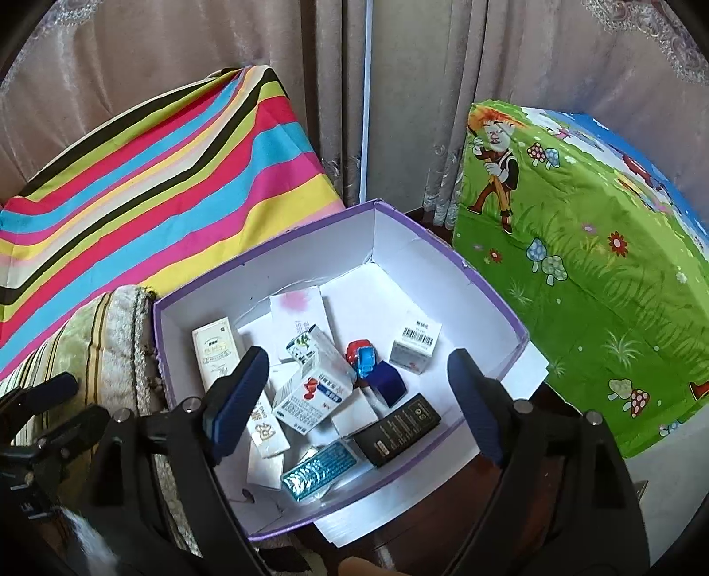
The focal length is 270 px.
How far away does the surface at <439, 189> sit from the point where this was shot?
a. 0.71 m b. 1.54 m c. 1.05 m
c
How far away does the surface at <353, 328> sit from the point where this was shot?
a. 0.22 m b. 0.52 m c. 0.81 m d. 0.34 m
d
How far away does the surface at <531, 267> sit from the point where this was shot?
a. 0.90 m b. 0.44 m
b
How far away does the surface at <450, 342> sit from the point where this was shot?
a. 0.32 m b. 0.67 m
a
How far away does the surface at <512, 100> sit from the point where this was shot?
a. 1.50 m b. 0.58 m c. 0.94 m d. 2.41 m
b
